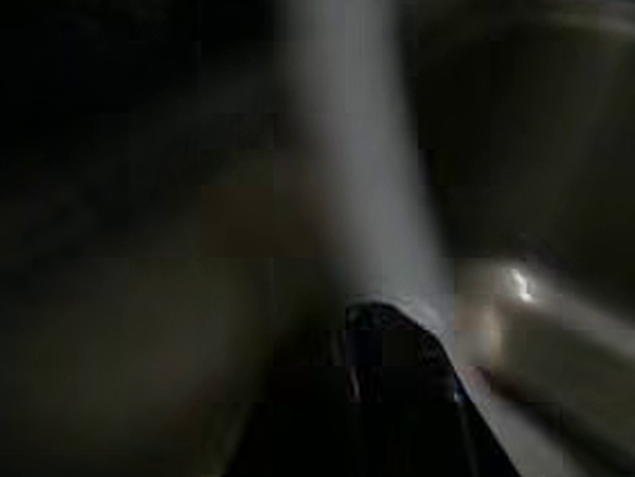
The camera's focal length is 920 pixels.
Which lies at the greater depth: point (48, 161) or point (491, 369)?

Point (491, 369)

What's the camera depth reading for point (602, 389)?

~0.499 m

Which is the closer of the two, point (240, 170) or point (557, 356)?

Point (240, 170)

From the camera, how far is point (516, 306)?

~0.521 m

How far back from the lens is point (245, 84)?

~0.318 m

